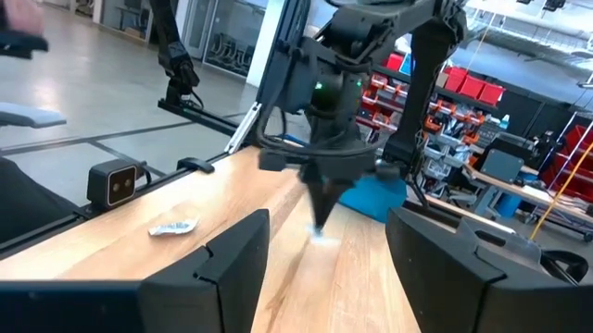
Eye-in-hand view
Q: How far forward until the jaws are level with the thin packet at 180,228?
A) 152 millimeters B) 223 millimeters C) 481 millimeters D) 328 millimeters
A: B
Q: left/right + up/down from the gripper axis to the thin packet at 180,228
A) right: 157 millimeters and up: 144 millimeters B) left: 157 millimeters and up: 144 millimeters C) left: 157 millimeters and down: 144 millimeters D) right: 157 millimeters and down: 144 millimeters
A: C
